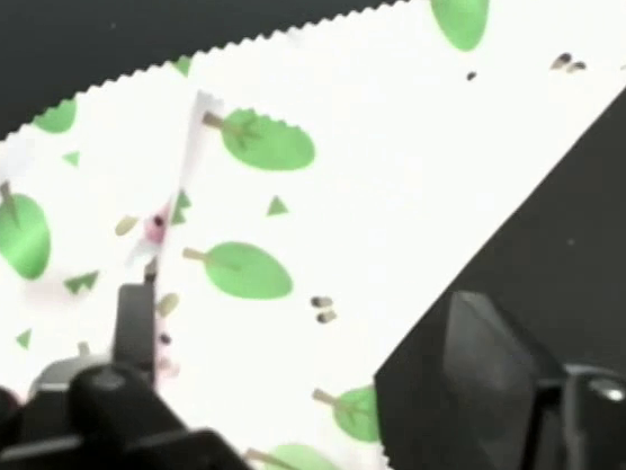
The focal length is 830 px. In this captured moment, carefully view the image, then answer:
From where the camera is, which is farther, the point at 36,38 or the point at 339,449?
the point at 339,449

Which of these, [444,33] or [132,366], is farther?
[444,33]

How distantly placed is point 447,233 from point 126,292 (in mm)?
77

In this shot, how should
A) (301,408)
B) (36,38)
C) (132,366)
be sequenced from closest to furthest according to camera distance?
(132,366) < (36,38) < (301,408)

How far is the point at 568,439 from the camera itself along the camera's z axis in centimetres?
11.1

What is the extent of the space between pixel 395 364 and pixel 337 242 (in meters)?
0.033

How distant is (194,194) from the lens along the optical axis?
185 mm

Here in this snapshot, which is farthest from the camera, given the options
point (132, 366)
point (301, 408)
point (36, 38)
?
point (301, 408)

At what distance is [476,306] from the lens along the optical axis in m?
0.164

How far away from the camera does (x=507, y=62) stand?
0.625ft

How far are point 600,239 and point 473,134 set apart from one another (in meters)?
0.038

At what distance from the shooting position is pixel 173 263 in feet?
0.611

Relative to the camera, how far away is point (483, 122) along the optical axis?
0.628ft

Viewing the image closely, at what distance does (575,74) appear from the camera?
193 mm

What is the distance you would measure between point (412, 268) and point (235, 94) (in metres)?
0.056

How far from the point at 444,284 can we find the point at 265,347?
4.3cm

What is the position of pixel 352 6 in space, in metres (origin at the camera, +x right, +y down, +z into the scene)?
(0.008, -0.050, 0.186)

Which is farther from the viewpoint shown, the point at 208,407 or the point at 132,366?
the point at 208,407

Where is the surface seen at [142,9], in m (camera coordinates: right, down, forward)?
(-0.038, -0.050, 0.180)

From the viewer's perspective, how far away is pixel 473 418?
0.163 m

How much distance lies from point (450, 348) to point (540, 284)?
1.46 inches

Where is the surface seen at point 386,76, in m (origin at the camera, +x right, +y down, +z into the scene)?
(0.015, -0.035, 0.188)

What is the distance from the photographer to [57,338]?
18.5cm
